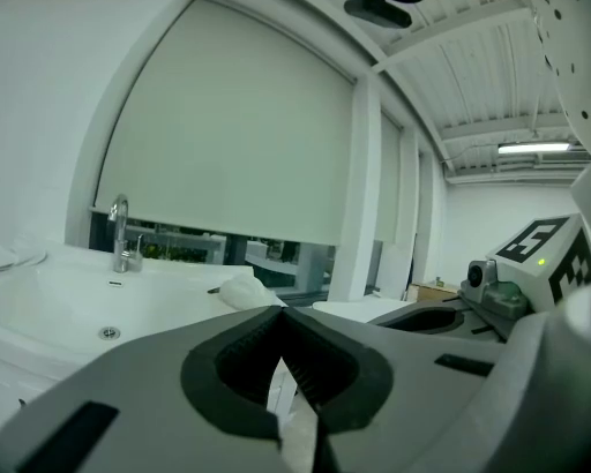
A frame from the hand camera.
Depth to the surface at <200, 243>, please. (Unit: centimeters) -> 132.9cm
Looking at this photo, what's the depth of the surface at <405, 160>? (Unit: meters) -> 2.012m
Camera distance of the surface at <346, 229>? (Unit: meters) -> 1.384m
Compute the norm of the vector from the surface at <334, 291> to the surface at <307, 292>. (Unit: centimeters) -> 33.9cm
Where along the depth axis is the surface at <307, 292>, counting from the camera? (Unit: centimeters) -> 165.4cm
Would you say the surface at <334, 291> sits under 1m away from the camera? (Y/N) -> N
